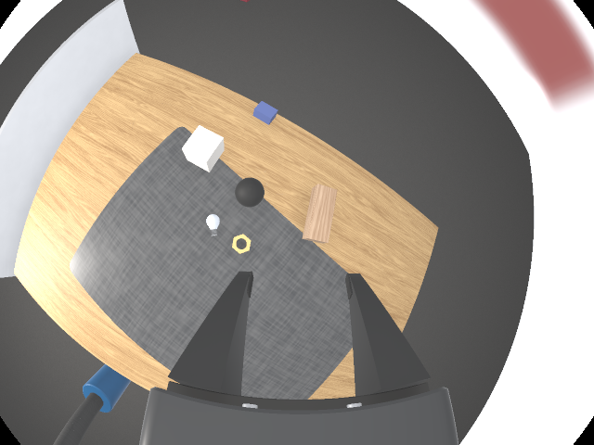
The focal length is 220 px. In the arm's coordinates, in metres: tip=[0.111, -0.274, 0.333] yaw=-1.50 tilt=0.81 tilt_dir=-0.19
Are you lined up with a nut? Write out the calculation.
Nut: at (247, 246)
Spot straight below the gripper: (254, 255)
Error right in the image ≈ -0.015 m
Error up in the image ≈ 0.017 m
Image right, in the arm's axes = (cos(yaw), sin(yaw)) = (cos(-1.50), sin(-1.50)) = (0.071, -0.997)
Image up, in the arm's axes = (-sin(yaw), cos(yaw)) = (0.997, 0.071)
Move = error right * image right + error up * image up = -0.015 * (0.071, -0.997) + 0.017 * (0.997, 0.071) = (0.016, 0.016) m
New position = tip + move = (0.111, -0.274) + (0.016, 0.016) = (0.127, -0.258) m
Length of the move = sqrt(0.016^2 + 0.016^2) = 0.023 m
Lined up (within 0.02 m)? 0.023 >= 0.02, so no
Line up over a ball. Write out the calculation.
Ball: at (249, 192)
Spot straight below the gripper: (254, 255)
Error right in the image ≈ -0.018 m
Error up in the image ≈ 0.108 m
Image right, in the arm's axes = (cos(yaw), sin(yaw)) = (cos(-1.50), sin(-1.50)) = (0.071, -0.997)
Image up, in the arm's axes = (-sin(yaw), cos(yaw)) = (0.997, 0.071)
Move = error right * image right + error up * image up = -0.018 * (0.071, -0.997) + 0.108 * (0.997, 0.071) = (0.106, 0.026) m
New position = tip + move = (0.111, -0.274) + (0.106, 0.026) = (0.217, -0.248) m
Length of the move = sqrt(0.106^2 + 0.026^2) = 0.109 m
Lined up before moving (within 0.02 m)? 0.109 >= 0.02, so no
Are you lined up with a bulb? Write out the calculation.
Bulb: at (213, 223)
Spot straight below the gripper: (254, 255)
Error right in the image ≈ -0.079 m
Error up in the image ≈ 0.054 m
Image right, in the arm's axes = (cos(yaw), sin(yaw)) = (cos(-1.50), sin(-1.50)) = (0.071, -0.997)
Image up, in the arm's axes = (-sin(yaw), cos(yaw)) = (0.997, 0.071)
Move = error right * image right + error up * image up = -0.079 * (0.071, -0.997) + 0.054 * (0.997, 0.071) = (0.048, 0.083) m
New position = tip + move = (0.111, -0.274) + (0.048, 0.083) = (0.159, -0.191) m
Length of the move = sqrt(0.048^2 + 0.083^2) = 0.096 m
Lined up (within 0.02 m)? 0.096 >= 0.02, so no
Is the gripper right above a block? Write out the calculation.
Block: at (319, 214)
Spot straight below the gripper: (254, 255)
Error right in the image ≈ 0.118 m
Error up in the image ≈ 0.081 m
Image right, in the arm's axes = (cos(yaw), sin(yaw)) = (cos(-1.50), sin(-1.50)) = (0.071, -0.997)
Image up, in the arm's axes = (-sin(yaw), cos(yaw)) = (0.997, 0.071)
Move = error right * image right + error up * image up = 0.118 * (0.071, -0.997) + 0.081 * (0.997, 0.071) = (0.089, -0.112) m
New position = tip + move = (0.111, -0.274) + (0.089, -0.112) = (0.200, -0.386) m
Length of the move = sqrt(0.089^2 + (-0.112)^2) = 0.143 m
Lined up (within 0.02 m)? 0.143 >= 0.02, so no
